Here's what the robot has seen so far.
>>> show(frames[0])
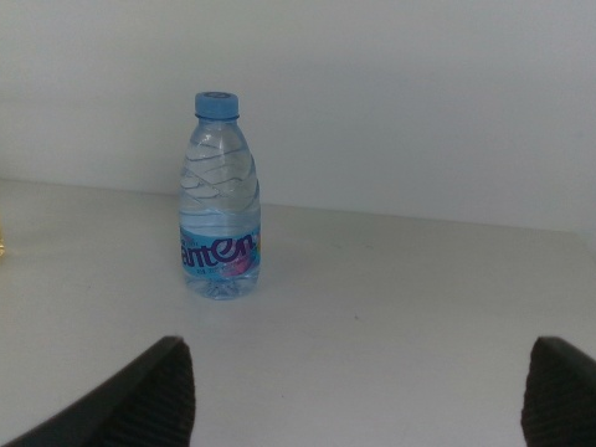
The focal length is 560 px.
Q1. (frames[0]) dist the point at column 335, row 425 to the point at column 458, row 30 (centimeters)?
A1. about 41.1 cm

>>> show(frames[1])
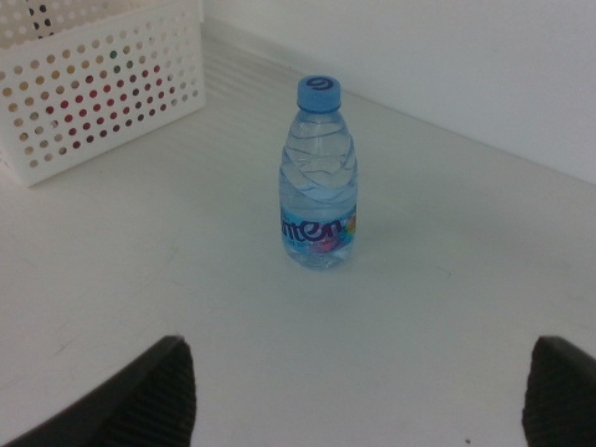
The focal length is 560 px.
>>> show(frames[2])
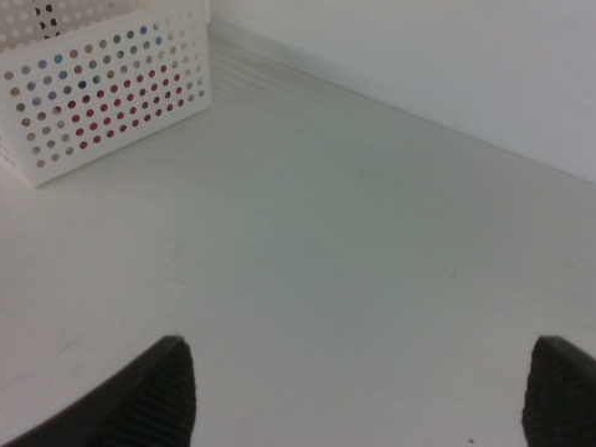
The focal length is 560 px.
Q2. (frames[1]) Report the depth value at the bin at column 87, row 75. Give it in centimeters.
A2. about 56.9 cm

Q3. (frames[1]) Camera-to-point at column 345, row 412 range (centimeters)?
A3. about 39.4 cm

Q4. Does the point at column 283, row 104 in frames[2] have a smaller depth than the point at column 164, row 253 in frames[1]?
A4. no

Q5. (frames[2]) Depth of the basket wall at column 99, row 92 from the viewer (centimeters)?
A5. about 58.7 cm

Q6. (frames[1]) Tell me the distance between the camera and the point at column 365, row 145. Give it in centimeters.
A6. about 65.2 cm

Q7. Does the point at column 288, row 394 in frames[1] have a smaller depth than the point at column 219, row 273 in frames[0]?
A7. yes

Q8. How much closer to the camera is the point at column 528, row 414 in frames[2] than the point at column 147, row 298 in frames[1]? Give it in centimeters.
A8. 36.5 cm

